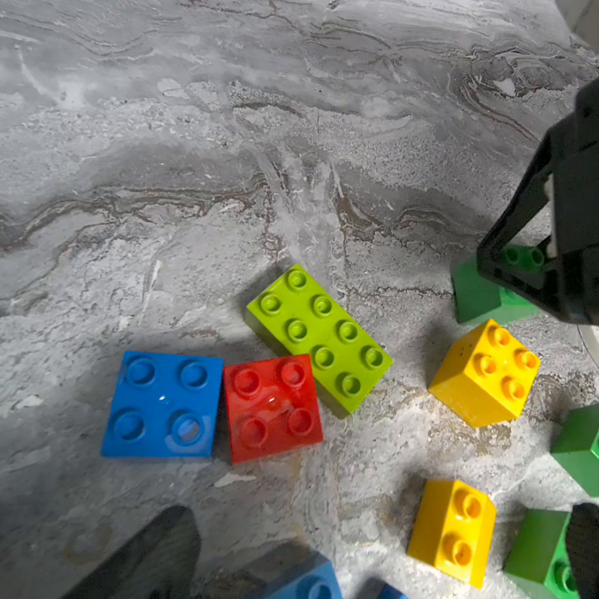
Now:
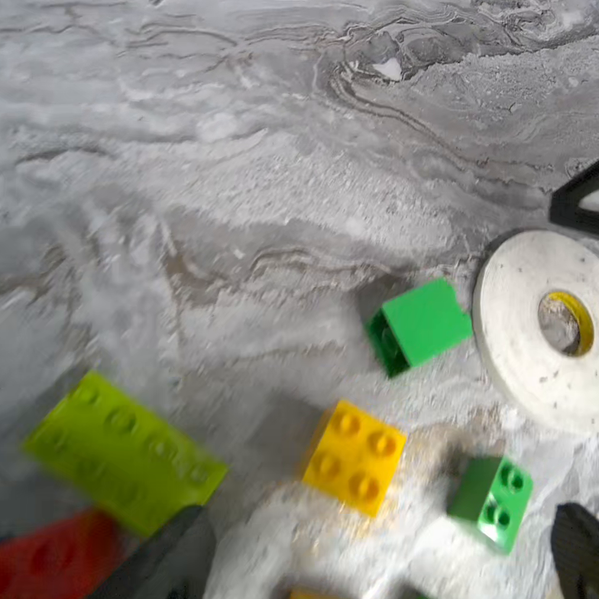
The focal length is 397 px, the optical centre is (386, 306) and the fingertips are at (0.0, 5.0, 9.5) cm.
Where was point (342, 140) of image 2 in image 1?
[468, 134]
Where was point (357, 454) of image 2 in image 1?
[506, 361]
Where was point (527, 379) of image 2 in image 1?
out of view
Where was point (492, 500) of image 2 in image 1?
out of view
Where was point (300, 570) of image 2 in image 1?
[433, 466]
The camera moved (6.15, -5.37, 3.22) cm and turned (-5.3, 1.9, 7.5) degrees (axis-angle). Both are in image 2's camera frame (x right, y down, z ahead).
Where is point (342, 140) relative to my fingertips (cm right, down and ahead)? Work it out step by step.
Same point in image 1: (468, 134)
Lens distortion: small
With the camera's turn undone = (468, 134) rotated by (5.3, -1.9, -7.5) degrees = (431, 81)
Disparity in x = 431 - 342 = 89 px
Pixels from centre = 431 - 386 = 45 px
Depth = (focal length * move right - pixels from centre * move ahead) / disparity = (397 * 6.15 - 45 * 3.22) / 89 = (2441.55 - 144.9) / 89 = 2296.65 / 89 = 25.8 cm
Right of the camera ~ -2.8 cm
Down from the camera ~ -10.1 cm
From the fingertips = (right, down, depth) - fingertips = (-2.8, -10.1, 25.8) - (0.0, 5.0, 9.5) = (-2.8, -15.1, 16.3) cm
Would the fingertips close on that exact spot? no
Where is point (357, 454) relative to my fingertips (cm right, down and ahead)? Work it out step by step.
Same point in image 1: (506, 361)
Lens distortion: small
With the camera's turn undone = (506, 361) rotated by (5.3, -1.9, -7.5) degrees = (495, 309)
Disparity in y = 309 - 454 = -145 px
Pixels from centre = 309 - 306 = 3 px
Depth = (focal length * move down - pixels from centre * move ahead) / disparity = (397 * (-5.37) - 3 * 3.22) / (-145) = (-2131.89 - 9.66) / (-145) = -2141.55 / (-145) = 14.8 cm
Right of the camera ~ -1.1 cm
Down from the camera ~ 5.2 cm
From the fingertips = (right, down, depth) - fingertips = (-1.1, 5.2, 14.8) - (0.0, 5.0, 9.5) = (-1.1, 0.2, 5.3) cm
Would the fingertips close on that exact spot? no
